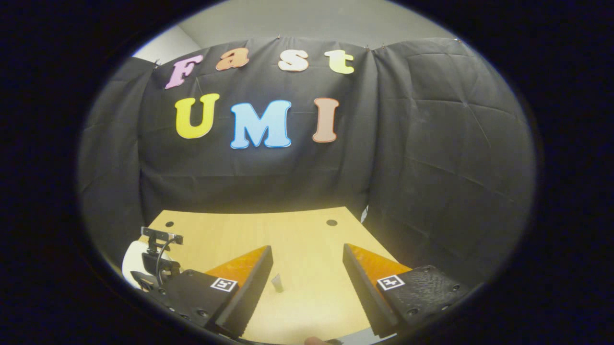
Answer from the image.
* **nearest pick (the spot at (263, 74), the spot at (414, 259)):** the spot at (414, 259)
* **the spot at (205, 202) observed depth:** 82 cm
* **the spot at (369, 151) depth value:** 87 cm
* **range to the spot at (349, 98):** 85 cm
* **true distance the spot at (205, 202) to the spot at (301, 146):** 73 cm
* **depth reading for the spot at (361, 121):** 84 cm
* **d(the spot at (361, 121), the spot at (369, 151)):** 21 cm
